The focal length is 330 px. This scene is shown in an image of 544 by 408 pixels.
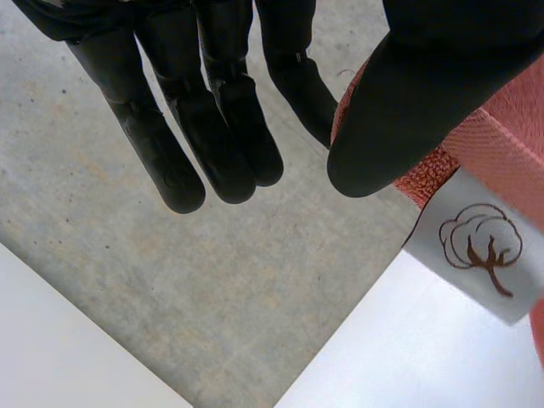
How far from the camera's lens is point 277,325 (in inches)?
27.31

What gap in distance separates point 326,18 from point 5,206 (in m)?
0.772

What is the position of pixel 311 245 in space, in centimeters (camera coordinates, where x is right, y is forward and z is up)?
(8.2, 71.0, -8.1)

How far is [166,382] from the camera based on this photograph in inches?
26.09

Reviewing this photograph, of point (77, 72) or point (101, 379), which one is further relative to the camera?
point (77, 72)

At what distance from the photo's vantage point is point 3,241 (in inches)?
25.13

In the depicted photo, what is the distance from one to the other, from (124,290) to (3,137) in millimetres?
381

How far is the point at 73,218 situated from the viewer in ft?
2.153

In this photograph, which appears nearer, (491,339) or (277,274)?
(491,339)

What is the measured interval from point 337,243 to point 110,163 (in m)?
0.498

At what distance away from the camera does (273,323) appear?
2.274 feet

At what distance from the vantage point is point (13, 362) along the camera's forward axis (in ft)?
1.396

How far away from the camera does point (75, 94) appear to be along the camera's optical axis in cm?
66.5

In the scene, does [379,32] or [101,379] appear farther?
[379,32]

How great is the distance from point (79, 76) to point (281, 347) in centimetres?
69.0

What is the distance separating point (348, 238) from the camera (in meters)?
0.721

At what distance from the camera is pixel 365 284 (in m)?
0.720

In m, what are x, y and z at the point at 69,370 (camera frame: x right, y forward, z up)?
(-0.300, 0.487, -0.241)

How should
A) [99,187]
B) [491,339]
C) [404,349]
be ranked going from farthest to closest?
[99,187] → [404,349] → [491,339]

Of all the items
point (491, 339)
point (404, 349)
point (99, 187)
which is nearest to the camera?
point (491, 339)

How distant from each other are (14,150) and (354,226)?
2.309ft

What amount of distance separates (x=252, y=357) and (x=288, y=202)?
32.9 cm

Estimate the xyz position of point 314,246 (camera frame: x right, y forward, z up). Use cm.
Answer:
(8.9, 71.1, -8.5)
